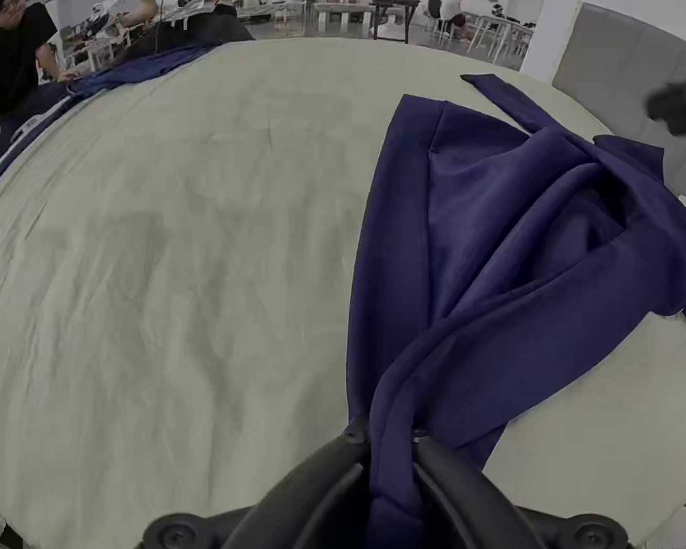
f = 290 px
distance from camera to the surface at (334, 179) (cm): 23.0
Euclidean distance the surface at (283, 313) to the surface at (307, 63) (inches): 20.7
